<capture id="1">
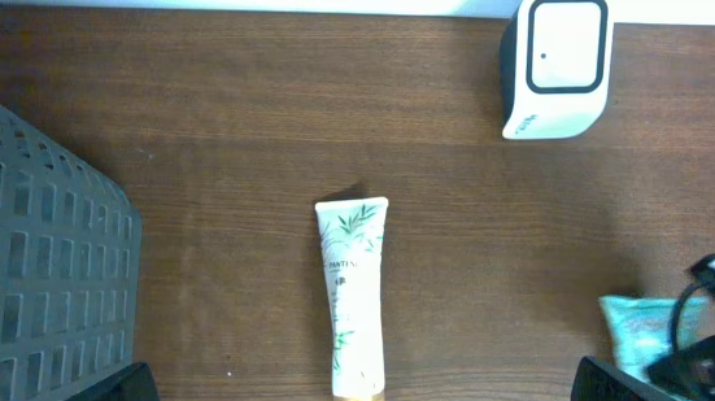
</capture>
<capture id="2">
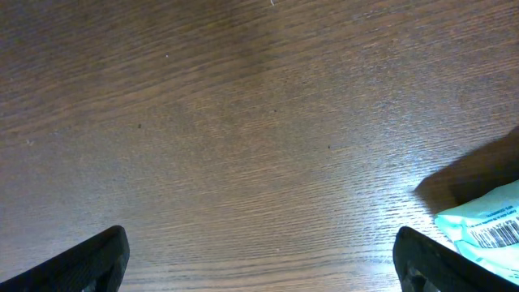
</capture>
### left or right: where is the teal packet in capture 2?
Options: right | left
right

